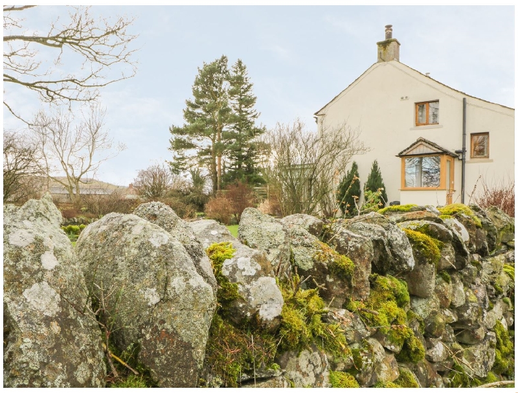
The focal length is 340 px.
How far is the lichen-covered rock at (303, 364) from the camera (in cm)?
217.0
